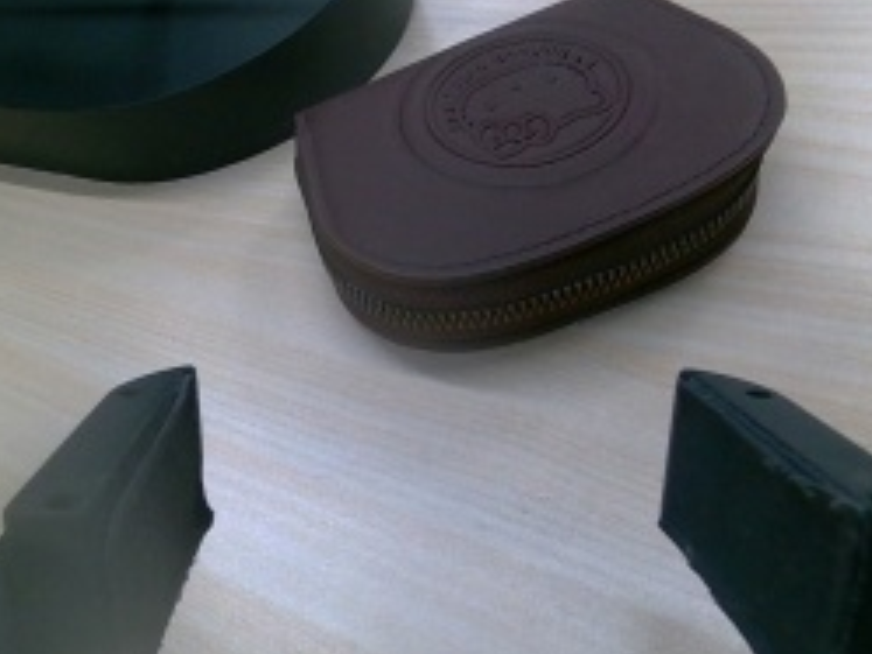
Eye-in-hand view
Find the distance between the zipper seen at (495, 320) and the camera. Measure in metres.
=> 0.164
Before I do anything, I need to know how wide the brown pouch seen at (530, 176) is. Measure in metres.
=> 0.107
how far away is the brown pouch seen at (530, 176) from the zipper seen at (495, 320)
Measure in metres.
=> 0.032
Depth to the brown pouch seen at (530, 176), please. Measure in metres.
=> 0.166
